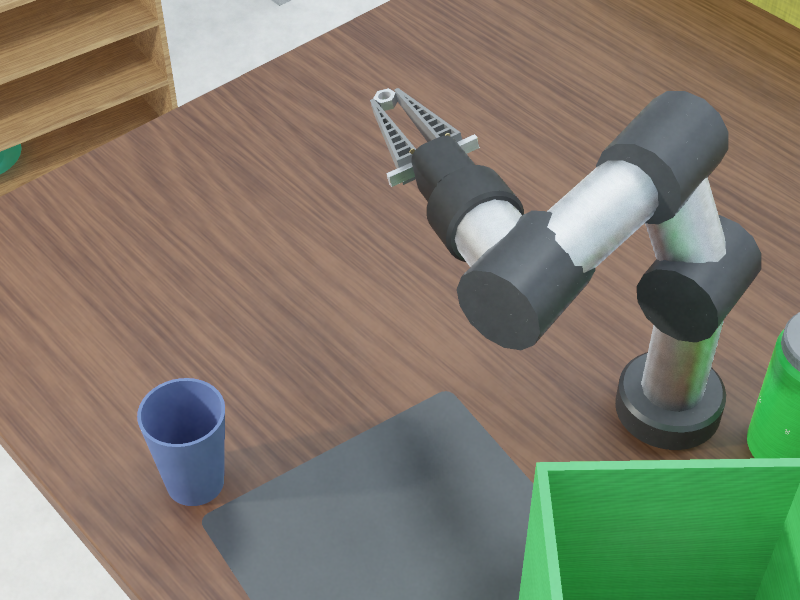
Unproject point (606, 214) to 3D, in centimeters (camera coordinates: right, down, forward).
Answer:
(16.0, -6.6, 100.0)

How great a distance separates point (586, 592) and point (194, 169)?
69.7 cm

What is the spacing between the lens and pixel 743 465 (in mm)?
922

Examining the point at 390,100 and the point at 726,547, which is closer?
the point at 726,547

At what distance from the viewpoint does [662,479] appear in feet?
3.051

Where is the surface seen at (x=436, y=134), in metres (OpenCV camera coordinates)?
(0.032, -0.146, 1.139)

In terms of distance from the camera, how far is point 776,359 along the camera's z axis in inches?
43.67

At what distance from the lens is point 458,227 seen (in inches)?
41.12

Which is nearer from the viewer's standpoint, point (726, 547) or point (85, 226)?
point (726, 547)

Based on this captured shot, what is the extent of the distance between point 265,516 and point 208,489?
0.056 meters

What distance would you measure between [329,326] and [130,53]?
4.548ft

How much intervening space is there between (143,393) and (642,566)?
1.683 feet

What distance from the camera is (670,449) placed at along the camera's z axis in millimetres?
1198

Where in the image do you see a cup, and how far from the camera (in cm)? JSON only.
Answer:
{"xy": [182, 423], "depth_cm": 116.0}

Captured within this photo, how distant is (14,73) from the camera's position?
2.251 metres

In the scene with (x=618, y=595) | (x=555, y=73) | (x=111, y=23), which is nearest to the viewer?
(x=618, y=595)

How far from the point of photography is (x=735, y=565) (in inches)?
40.06

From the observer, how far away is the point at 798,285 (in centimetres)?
134.9
